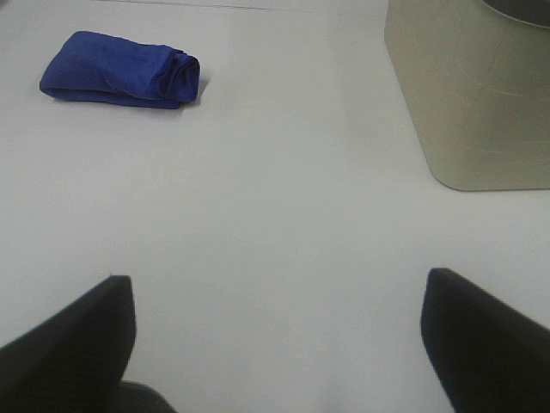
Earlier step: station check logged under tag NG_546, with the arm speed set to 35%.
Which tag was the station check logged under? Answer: The station check was logged under tag NG_546.
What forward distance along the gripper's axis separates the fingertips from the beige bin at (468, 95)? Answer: 9.8 inches.
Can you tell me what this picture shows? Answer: A folded dark blue cloth and part of a beige container sit on a white surface, with two dark gripper fingers in the lower corners.
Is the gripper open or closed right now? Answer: The gripper is open.
